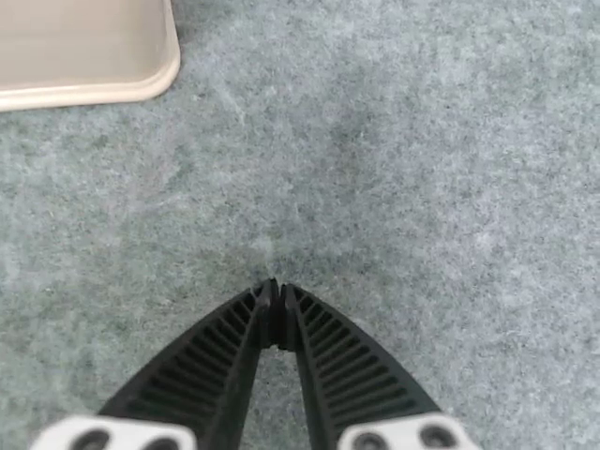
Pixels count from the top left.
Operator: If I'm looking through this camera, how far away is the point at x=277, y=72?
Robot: 16.5 centimetres.
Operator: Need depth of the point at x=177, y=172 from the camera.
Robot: 14.9 centimetres.
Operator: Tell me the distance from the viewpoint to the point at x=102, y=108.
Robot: 14.9 centimetres.
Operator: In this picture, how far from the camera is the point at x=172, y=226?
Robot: 14.4 centimetres.
